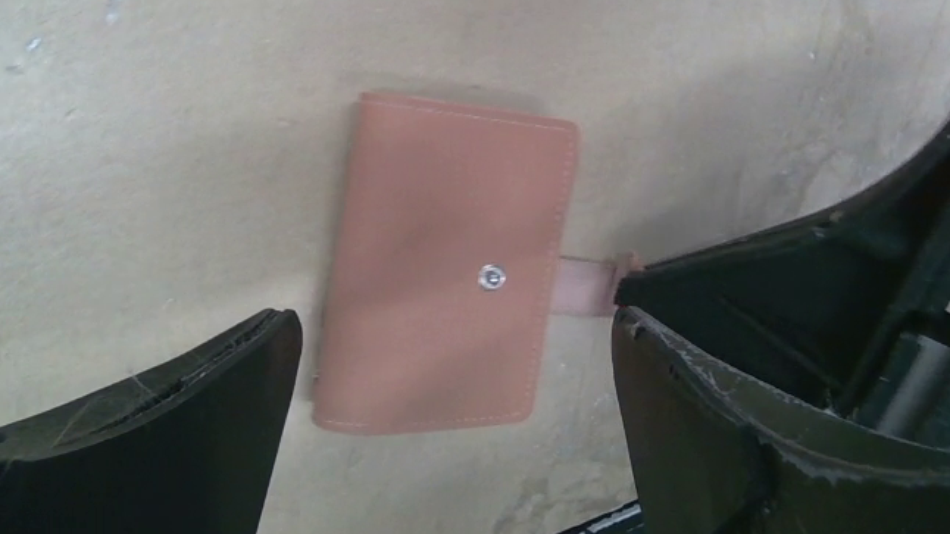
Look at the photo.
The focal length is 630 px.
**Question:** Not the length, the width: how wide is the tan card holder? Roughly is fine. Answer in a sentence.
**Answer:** I'd put it at 74 mm.

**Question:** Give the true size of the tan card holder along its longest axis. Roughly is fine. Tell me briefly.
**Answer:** Probably 112 mm.

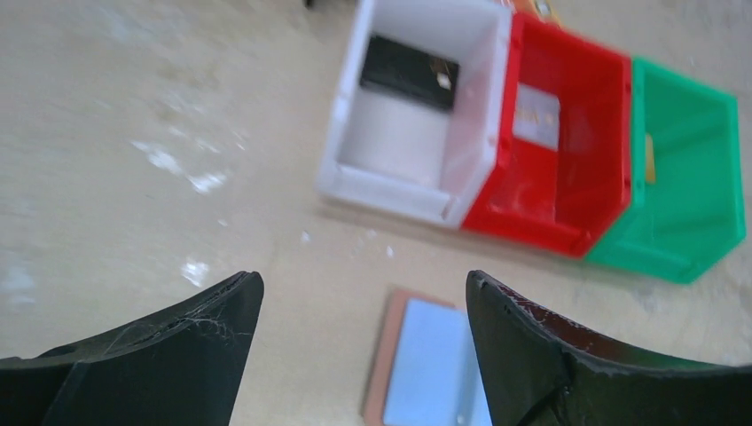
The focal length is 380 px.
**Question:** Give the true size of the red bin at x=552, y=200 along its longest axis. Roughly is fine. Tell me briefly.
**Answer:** Probably 180 mm.

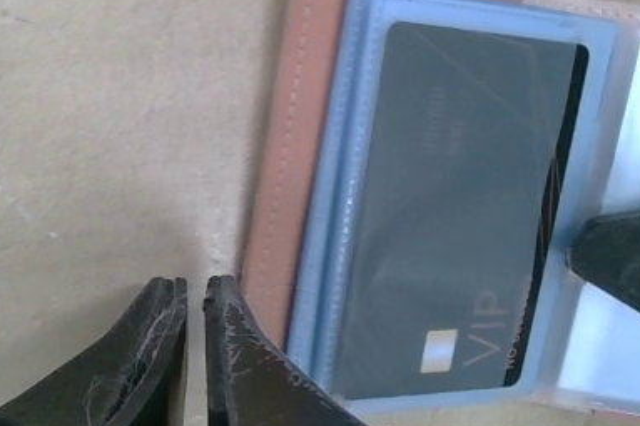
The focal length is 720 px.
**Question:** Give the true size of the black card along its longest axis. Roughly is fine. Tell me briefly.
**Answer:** Probably 85 mm.

